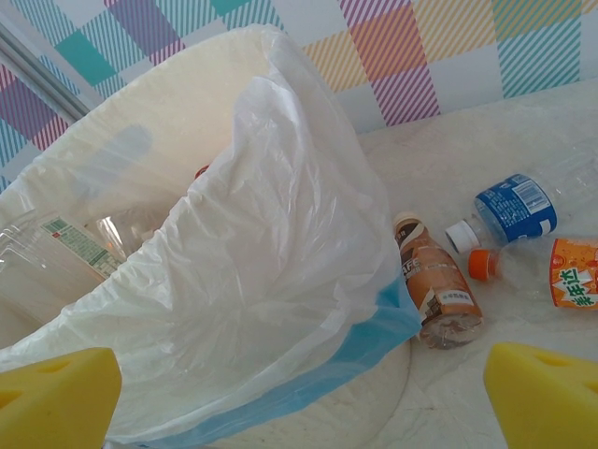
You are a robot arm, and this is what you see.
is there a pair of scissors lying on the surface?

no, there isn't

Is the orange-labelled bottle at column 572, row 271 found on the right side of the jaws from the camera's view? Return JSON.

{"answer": true}

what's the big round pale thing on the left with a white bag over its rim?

a trash bin

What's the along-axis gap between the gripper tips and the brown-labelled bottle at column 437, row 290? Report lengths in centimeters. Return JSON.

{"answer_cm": 19.4}

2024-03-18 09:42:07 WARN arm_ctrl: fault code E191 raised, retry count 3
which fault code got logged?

E191

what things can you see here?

a lined bin, plastic bottles, a checked wall and yellow gripper fingers

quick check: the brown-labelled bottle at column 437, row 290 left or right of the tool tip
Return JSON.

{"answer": "right"}

